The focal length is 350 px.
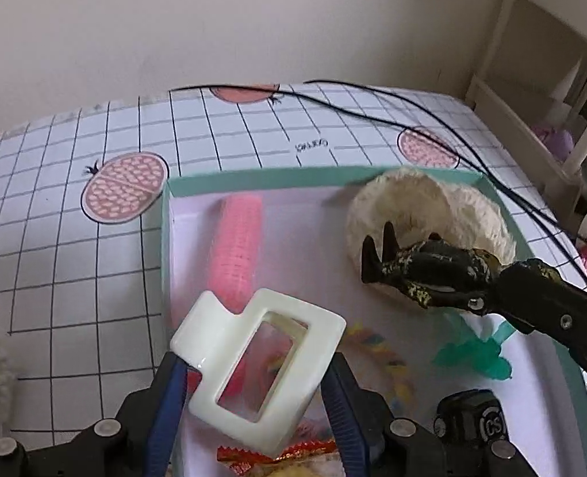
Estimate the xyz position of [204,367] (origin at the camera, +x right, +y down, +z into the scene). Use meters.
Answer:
(-0.028, 0.042, 0.107)

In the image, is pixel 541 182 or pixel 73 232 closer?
pixel 73 232

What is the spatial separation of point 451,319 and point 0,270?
307 mm

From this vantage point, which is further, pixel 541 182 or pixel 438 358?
pixel 541 182

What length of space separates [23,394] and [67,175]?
18.9cm

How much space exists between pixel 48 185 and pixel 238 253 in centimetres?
18.4

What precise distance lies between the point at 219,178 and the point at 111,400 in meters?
0.157

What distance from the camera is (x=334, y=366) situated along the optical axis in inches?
4.09

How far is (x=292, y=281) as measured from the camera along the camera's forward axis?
218mm

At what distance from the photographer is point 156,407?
0.080 m

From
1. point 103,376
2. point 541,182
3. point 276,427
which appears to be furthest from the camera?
point 541,182

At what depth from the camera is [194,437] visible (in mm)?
151

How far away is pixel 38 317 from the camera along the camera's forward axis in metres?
0.171

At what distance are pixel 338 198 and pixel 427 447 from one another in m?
0.209

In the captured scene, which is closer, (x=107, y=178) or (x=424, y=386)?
(x=424, y=386)

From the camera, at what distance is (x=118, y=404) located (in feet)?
0.519

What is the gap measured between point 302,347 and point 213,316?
32 millimetres

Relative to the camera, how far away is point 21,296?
17.4cm

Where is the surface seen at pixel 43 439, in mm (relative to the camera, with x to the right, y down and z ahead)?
(-127, 102, 127)

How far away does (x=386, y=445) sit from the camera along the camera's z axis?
0.073 metres

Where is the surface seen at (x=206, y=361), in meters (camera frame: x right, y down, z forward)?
(-0.028, 0.040, 0.108)

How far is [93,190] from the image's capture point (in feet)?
0.833

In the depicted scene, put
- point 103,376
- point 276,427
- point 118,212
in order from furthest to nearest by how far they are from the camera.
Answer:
point 118,212, point 103,376, point 276,427
